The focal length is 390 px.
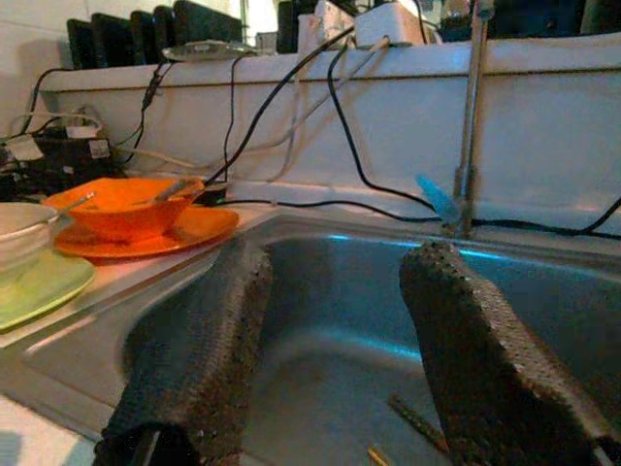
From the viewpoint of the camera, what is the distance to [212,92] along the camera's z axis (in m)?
0.66

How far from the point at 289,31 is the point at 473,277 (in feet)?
2.15

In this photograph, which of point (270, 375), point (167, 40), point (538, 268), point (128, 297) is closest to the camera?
point (128, 297)

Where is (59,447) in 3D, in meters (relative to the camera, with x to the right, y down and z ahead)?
(-0.140, 0.124, 0.212)

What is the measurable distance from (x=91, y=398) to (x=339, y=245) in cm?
35.2

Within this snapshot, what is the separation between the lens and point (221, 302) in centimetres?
7.0

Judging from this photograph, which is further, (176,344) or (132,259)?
(132,259)

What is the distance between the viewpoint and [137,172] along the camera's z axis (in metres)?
0.81

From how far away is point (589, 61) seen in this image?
431mm

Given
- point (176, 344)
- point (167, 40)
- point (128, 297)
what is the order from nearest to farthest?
point (176, 344)
point (128, 297)
point (167, 40)

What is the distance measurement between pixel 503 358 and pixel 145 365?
0.06 metres

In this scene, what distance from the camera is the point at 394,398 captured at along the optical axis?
487mm

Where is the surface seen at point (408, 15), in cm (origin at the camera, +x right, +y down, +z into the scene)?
(12.6, -27.0, 49.8)

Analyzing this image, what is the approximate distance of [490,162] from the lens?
0.52 meters

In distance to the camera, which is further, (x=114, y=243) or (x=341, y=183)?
(x=341, y=183)

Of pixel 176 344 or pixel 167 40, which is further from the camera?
pixel 167 40

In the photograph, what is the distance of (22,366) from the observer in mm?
270

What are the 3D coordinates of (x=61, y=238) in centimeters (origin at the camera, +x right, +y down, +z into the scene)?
(-32.3, 1.8, 49.5)

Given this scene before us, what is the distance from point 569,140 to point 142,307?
51.7cm

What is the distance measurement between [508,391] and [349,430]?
1.453 ft

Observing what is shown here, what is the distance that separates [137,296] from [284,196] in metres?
0.34

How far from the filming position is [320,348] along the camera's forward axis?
55.8 centimetres

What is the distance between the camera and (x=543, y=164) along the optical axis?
49.4 cm
